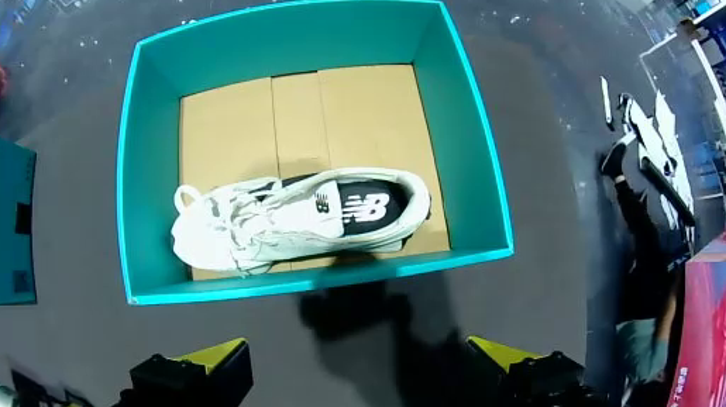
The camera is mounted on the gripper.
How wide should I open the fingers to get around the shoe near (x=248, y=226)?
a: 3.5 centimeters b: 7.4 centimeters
b
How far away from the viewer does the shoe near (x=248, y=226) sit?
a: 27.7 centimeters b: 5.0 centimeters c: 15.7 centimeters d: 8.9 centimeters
a
